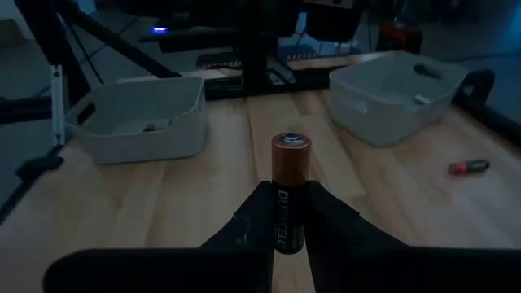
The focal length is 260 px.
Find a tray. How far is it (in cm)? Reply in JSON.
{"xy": [400, 81], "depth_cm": 52.1}
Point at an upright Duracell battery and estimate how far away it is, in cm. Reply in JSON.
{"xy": [291, 191], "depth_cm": 9.4}
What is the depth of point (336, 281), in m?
0.065
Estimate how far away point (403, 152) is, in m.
0.396
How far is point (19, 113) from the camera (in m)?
0.548
